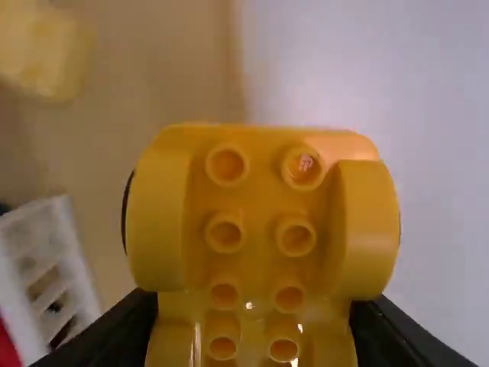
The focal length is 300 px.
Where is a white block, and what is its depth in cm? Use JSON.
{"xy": [58, 251], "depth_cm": 15.2}
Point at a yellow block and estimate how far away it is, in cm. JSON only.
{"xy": [260, 191], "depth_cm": 6.4}
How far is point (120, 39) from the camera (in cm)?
13.2
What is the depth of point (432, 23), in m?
0.138
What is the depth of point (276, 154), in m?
0.063
